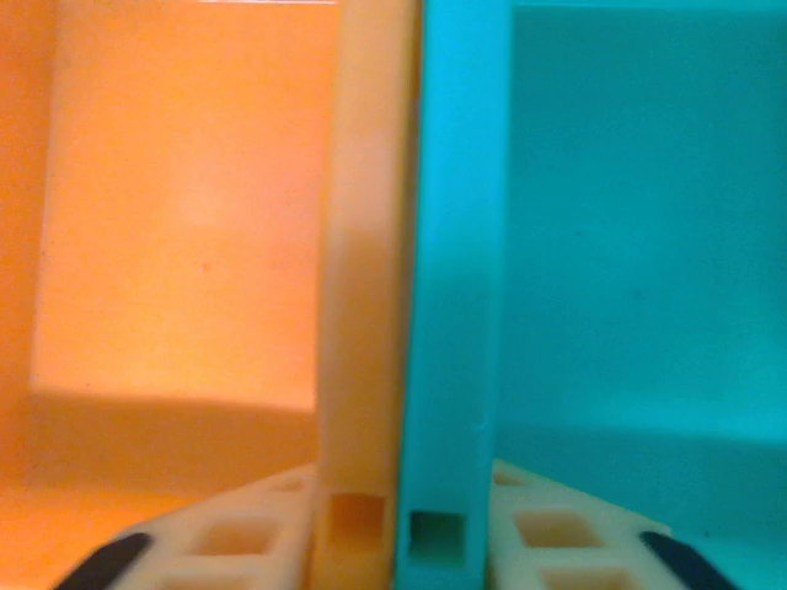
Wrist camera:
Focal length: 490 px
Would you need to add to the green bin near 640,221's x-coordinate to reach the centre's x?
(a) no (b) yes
(a)

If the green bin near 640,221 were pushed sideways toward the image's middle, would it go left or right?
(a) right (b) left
(b)

